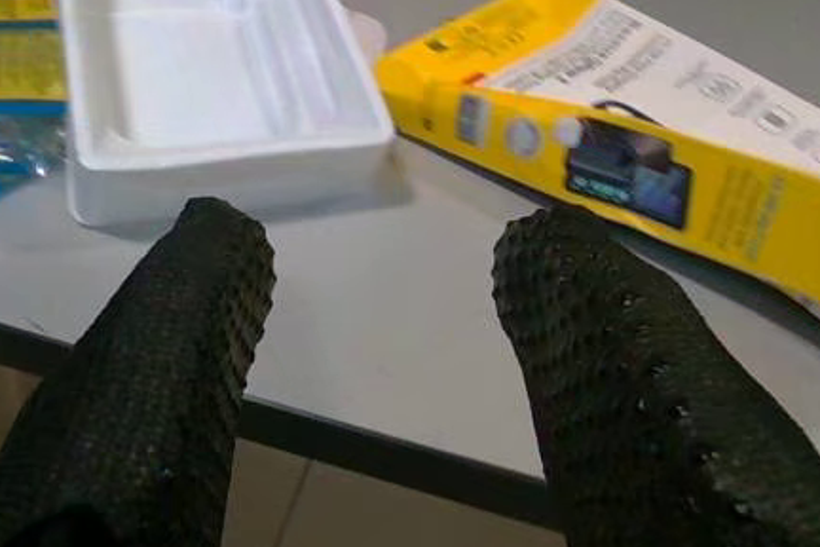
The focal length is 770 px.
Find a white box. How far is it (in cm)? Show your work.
Pixel: (221, 78)
Edges: (63, 42), (342, 10)
Apparent size = √((342 − 63)² + (42 − 10)²) = 281 px
Real size ≈ 9.7 cm
Distance from the camera = focal length × real size / apparent size = 770 × 9.7 / 281 = 26.6 cm
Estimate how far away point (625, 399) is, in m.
0.068
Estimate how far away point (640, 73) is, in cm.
30.9
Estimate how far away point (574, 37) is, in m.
0.331
